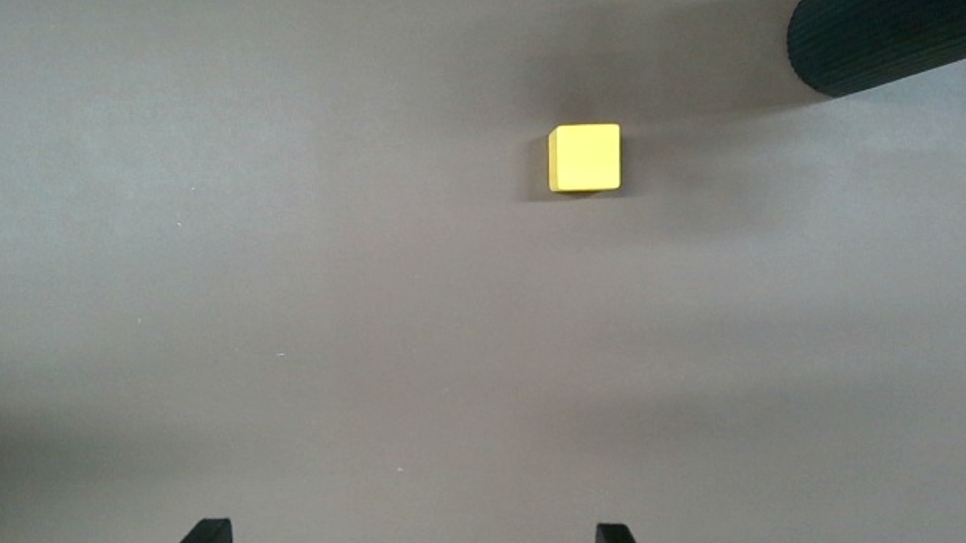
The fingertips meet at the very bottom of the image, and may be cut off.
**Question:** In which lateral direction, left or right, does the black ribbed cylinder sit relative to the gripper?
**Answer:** right

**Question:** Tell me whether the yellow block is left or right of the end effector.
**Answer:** right

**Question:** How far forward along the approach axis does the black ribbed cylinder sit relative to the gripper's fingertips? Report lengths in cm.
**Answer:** 26.0

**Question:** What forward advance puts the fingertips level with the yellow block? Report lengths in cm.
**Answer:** 33.2

